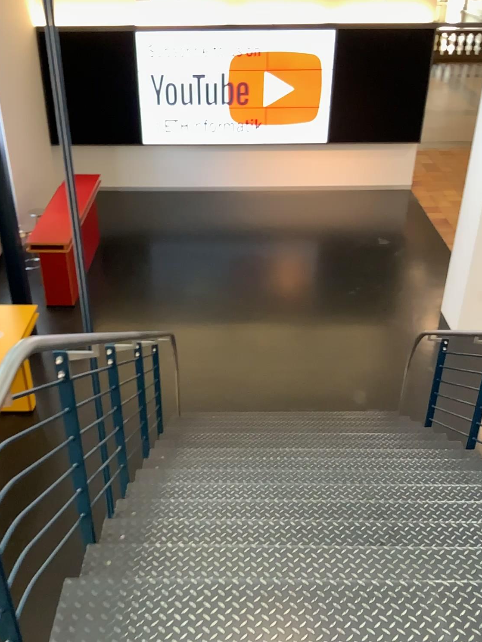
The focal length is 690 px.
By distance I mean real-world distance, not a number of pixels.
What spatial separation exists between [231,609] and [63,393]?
0.97 m

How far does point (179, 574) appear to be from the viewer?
235 cm

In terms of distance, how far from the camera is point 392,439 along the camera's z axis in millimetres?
4761

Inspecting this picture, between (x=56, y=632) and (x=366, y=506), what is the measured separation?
1601 millimetres

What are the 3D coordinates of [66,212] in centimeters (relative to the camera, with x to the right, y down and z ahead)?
(-72, -45, 283)

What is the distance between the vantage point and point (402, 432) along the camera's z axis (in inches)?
197

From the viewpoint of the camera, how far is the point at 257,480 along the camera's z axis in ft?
11.7

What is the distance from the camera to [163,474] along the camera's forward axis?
3724mm

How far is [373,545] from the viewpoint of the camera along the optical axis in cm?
263

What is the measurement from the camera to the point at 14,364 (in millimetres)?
1532

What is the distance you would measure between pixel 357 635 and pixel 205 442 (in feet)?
8.61

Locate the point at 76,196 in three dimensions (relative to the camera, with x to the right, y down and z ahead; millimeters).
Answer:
(-685, -517, 2854)

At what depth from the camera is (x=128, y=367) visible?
3870 mm

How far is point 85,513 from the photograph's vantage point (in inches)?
106

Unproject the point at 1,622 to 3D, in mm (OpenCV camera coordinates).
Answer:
(-612, 774, 1749)

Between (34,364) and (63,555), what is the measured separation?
68cm
